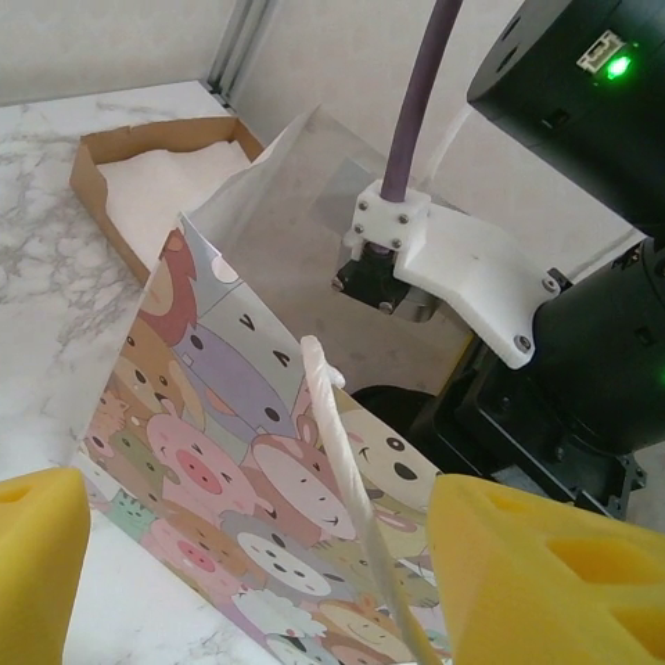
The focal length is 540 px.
Carrying the cartoon-print paper bag located at <202, 457> to the white bracket located at <455, 255> means a horizontal move to the right in the frame.
In image terms, the vertical direction the cartoon-print paper bag located at <202, 457> must move to reach the white bracket located at <455, 255> is up.
